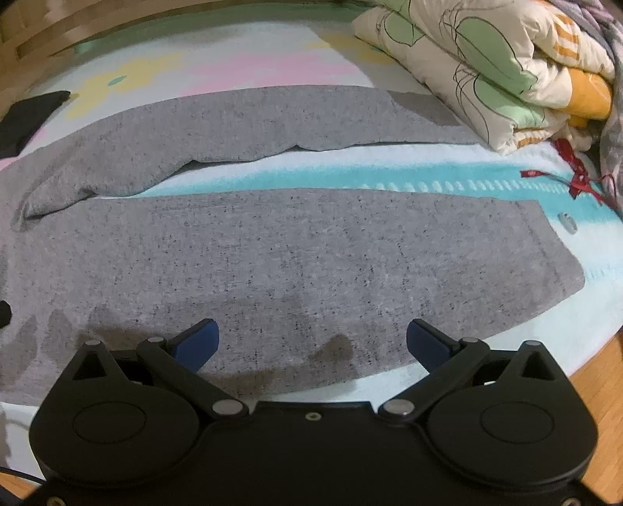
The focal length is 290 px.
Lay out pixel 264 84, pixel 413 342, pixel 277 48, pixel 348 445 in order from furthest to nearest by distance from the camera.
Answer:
pixel 277 48 > pixel 264 84 > pixel 413 342 > pixel 348 445

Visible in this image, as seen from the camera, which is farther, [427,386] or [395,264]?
[395,264]

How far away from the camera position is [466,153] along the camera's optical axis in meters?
0.333

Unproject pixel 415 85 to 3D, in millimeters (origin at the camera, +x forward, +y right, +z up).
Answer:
(442, 181, 337)

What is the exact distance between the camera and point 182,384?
0.065m

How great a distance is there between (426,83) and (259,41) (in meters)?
0.399

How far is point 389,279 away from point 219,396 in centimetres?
17.1

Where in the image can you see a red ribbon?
(576, 179)

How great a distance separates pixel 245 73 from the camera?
40.4 cm

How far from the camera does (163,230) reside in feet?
0.709

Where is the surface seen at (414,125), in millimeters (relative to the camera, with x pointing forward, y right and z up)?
(346, 131, 190)

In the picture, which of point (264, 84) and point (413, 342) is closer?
point (413, 342)

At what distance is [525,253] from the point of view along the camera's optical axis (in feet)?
0.791

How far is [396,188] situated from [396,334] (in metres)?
0.154

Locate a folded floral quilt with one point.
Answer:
(486,65)

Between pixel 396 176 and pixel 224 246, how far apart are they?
186mm

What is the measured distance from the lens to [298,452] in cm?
4.5

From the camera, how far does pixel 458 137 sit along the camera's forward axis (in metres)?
0.350

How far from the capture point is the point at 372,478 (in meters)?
0.039
